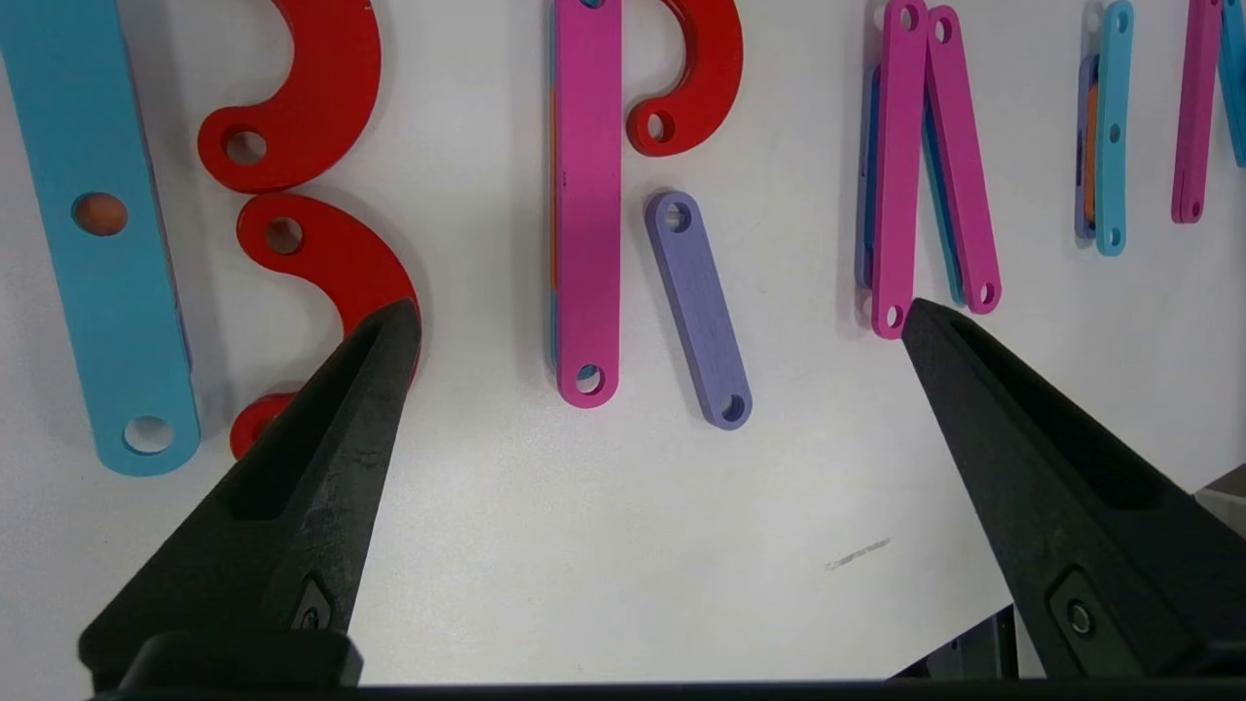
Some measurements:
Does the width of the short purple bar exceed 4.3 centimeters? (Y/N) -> N
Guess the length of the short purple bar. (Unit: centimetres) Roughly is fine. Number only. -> 9
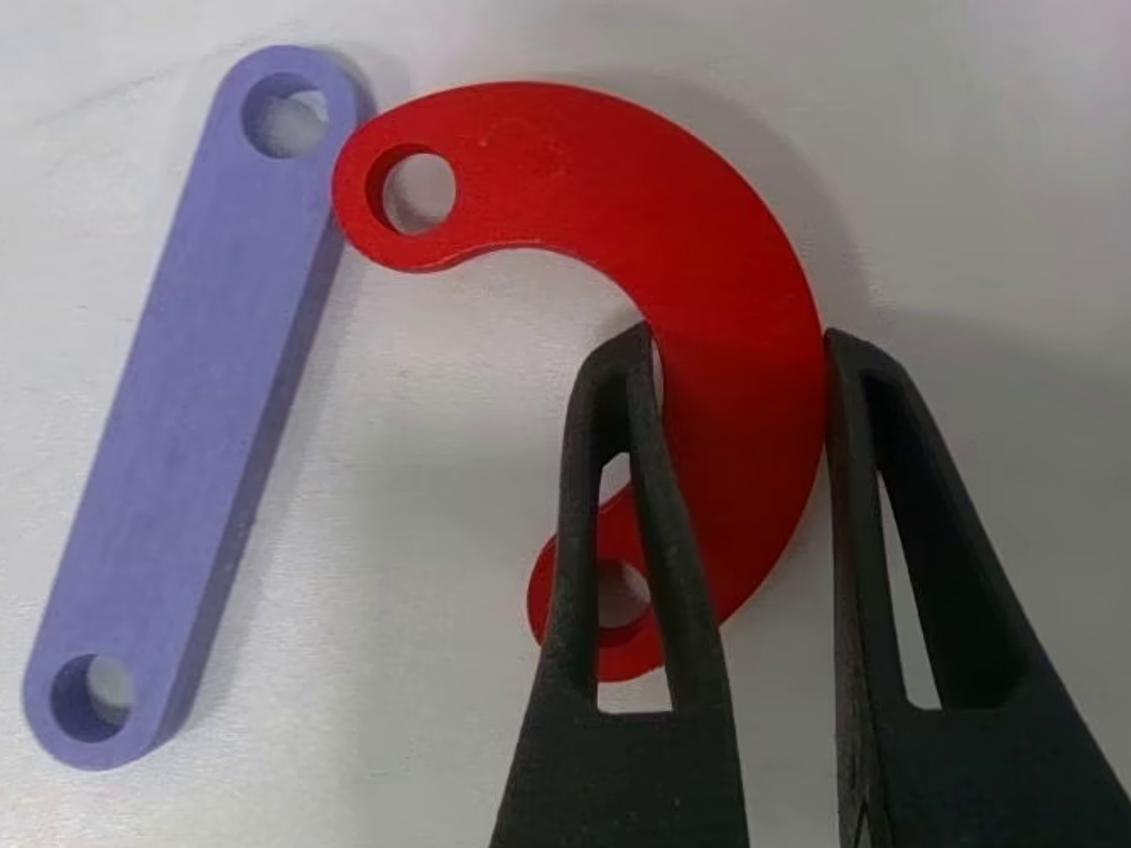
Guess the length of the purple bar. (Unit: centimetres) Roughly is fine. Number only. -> 9
